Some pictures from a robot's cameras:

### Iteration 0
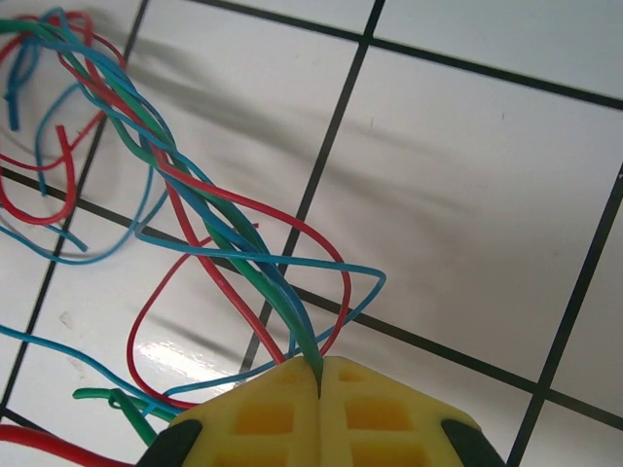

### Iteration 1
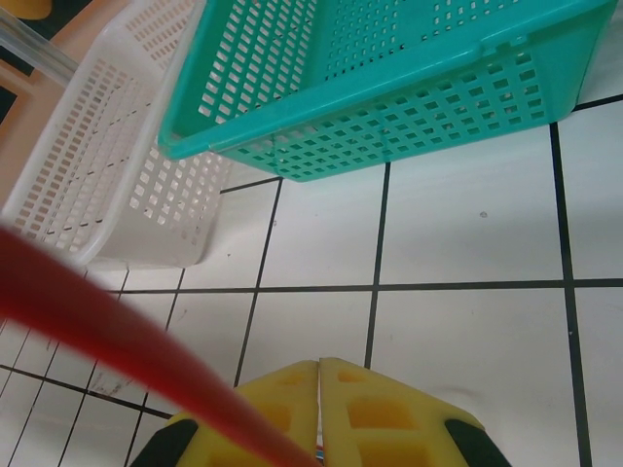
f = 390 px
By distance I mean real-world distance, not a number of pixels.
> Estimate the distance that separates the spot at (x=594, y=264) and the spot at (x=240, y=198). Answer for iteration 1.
About 0.269 m, straight-line.
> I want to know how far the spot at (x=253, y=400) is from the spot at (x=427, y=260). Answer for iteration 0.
I get 0.088 m.

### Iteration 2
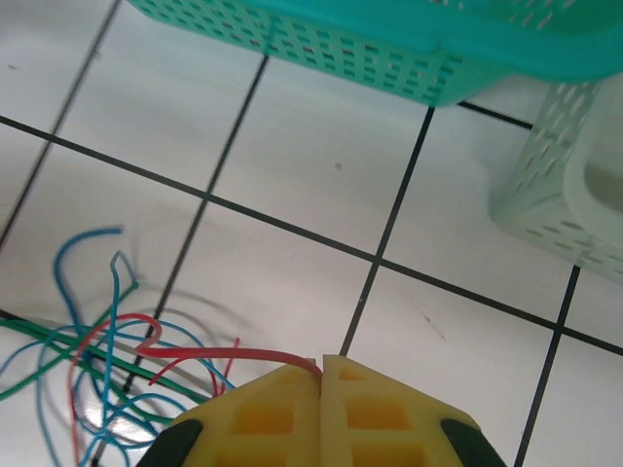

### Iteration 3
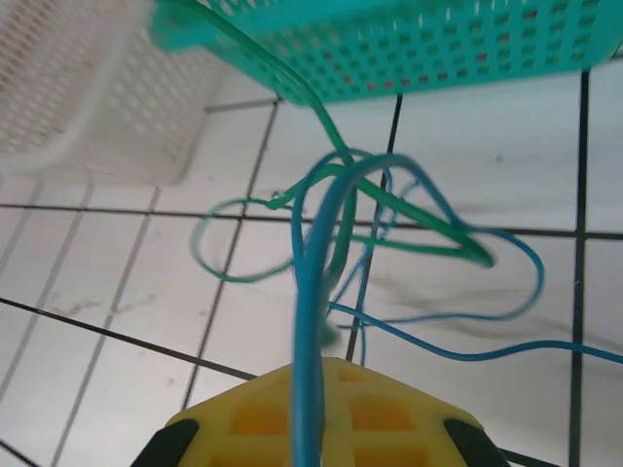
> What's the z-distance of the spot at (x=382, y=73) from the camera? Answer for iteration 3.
Approximately 0.219 m.
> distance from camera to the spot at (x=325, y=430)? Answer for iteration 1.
0.060 m, roughly.
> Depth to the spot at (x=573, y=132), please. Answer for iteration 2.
Looks like 0.146 m.
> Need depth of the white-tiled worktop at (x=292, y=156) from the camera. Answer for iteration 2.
The white-tiled worktop at (x=292, y=156) sits about 0.214 m away.
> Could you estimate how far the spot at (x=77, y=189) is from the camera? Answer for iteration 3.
About 0.388 m from the camera.
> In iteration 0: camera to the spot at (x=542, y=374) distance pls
That's 0.129 m.
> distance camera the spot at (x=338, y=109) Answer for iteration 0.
The spot at (x=338, y=109) sits about 0.148 m away.
